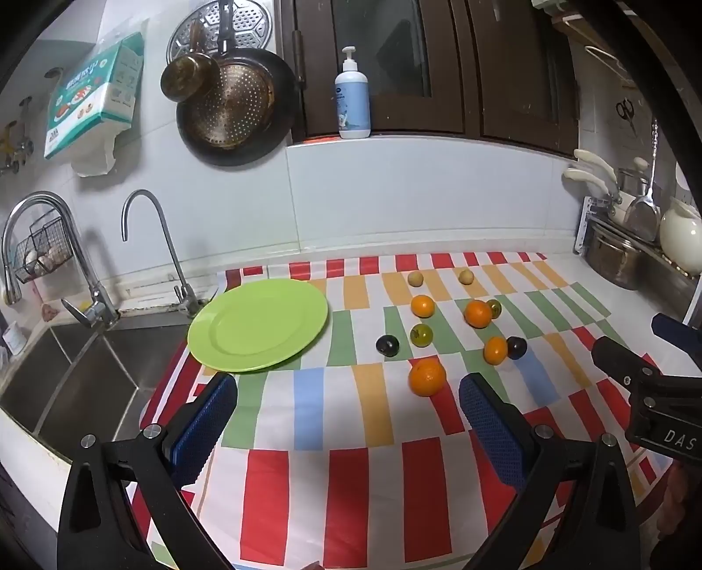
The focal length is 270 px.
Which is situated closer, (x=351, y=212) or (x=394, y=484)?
(x=394, y=484)

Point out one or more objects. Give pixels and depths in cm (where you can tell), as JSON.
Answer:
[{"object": "steel sink", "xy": [74, 372]}, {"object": "pump bottle", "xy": [352, 97], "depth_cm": 37.5}, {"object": "empty green plate", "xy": [257, 325], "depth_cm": 39.1}]

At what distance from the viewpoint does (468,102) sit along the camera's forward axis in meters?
0.425

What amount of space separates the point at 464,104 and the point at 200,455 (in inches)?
26.08

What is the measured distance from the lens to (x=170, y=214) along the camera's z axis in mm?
449

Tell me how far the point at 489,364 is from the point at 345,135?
0.438m

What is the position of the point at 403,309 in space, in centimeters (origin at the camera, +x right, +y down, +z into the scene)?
(8.4, 1.8, 40.3)

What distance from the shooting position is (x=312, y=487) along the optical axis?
0.626 ft

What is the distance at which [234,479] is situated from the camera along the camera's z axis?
19.3 centimetres

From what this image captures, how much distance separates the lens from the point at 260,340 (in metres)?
0.359

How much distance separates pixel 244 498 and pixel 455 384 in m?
0.247

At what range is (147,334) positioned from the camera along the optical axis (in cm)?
42.6

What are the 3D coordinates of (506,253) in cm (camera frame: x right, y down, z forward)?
(35.4, -10.0, 52.3)

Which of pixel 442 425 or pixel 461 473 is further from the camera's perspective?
pixel 442 425

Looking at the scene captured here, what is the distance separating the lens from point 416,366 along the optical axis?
0.881 ft

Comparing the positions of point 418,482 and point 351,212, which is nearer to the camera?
point 418,482

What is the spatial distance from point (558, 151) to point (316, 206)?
0.654 m

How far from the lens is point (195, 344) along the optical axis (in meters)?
0.336
